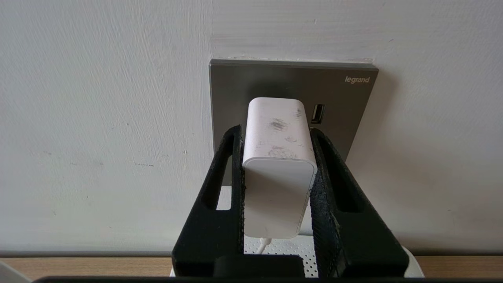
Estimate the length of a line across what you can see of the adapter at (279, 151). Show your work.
True size ≈ 7.0 cm
Endpoints: (278, 97), (281, 238)
Size in pixels = √((281 − 278)² + (238 − 97)²) = 141 px
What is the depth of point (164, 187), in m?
0.186
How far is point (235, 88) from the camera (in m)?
0.130
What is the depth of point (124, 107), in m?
0.144
